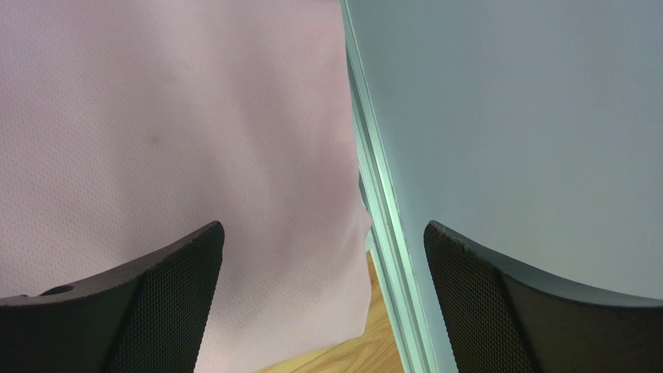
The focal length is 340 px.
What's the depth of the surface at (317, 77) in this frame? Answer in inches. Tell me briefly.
About 8.3 inches.
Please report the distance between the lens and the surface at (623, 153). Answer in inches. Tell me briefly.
About 6.5 inches from the camera.
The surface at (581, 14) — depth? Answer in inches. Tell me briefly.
That's 6.2 inches.
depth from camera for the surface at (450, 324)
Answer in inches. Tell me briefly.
It's 4.7 inches away.
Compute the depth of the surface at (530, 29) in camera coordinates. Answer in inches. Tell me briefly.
About 7.0 inches.
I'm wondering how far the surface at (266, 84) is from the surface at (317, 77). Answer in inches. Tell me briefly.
Around 1.4 inches.
